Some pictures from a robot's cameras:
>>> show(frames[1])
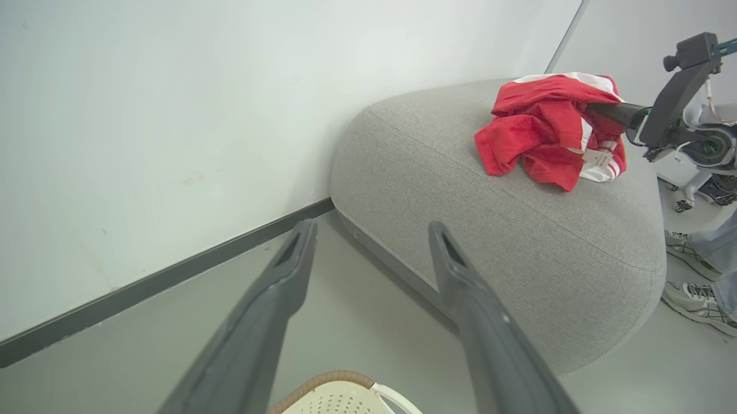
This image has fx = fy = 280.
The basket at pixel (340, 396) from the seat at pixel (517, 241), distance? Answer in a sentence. The segment joining the basket at pixel (340, 396) and the seat at pixel (517, 241) has a length of 31 cm.
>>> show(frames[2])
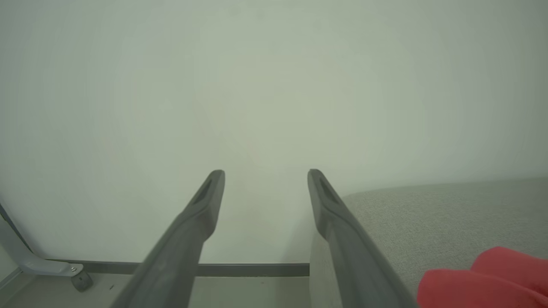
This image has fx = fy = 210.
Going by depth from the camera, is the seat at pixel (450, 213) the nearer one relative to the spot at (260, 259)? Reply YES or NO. YES
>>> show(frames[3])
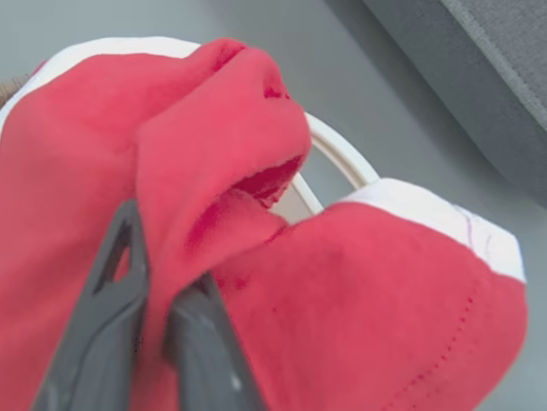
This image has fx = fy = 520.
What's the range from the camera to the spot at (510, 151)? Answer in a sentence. The spot at (510, 151) sits 43 cm from the camera.
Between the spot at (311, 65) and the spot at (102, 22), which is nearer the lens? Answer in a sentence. Of the spot at (102, 22) and the spot at (311, 65), the camera is closer to the spot at (102, 22).
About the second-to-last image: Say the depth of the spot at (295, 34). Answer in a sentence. Seen from the camera, the spot at (295, 34) lies at a depth of 35 cm.
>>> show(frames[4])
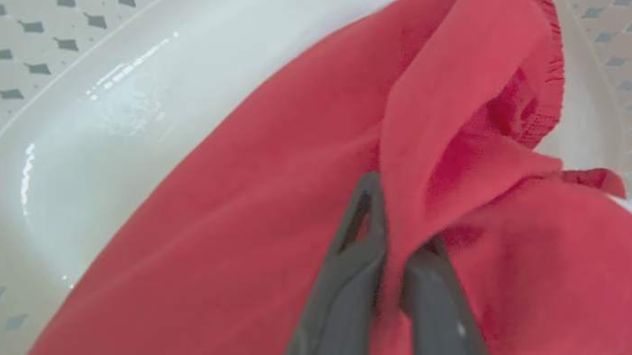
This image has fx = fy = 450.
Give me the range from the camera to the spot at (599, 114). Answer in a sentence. The spot at (599, 114) sits 18 cm from the camera.
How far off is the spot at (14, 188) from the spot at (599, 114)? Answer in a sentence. The spot at (599, 114) and the spot at (14, 188) sit about 25 cm from each other.
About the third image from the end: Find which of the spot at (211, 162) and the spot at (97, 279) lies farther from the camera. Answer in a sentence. Of the spot at (211, 162) and the spot at (97, 279), the camera is farther from the spot at (97, 279).
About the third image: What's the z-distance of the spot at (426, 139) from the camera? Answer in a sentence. From the look of it, the spot at (426, 139) is 52 cm from the camera.
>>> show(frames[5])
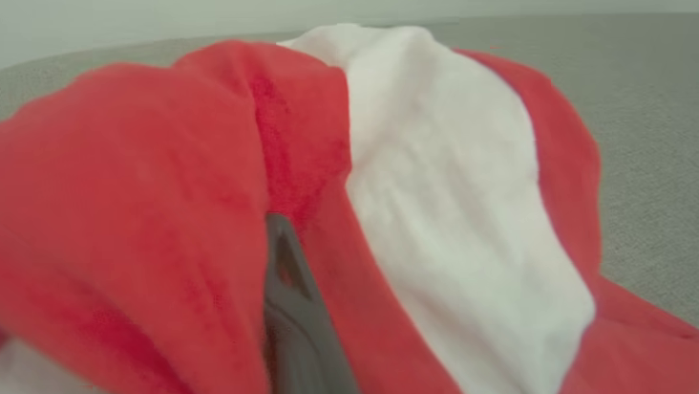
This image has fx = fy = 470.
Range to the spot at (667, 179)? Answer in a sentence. The camera is separated from the spot at (667, 179) by 33 cm.
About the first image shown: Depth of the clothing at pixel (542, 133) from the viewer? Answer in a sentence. The clothing at pixel (542, 133) sits 37 cm from the camera.
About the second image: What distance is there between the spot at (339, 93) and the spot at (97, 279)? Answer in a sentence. Going straight from the spot at (339, 93) to the spot at (97, 279) covers 88 cm.
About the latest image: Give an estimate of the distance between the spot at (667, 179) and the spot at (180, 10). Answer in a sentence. The distance from the spot at (667, 179) to the spot at (180, 10) is 39 cm.
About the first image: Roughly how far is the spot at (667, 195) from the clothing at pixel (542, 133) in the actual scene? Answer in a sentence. A string stretched from the spot at (667, 195) to the clothing at pixel (542, 133) would measure 156 cm.
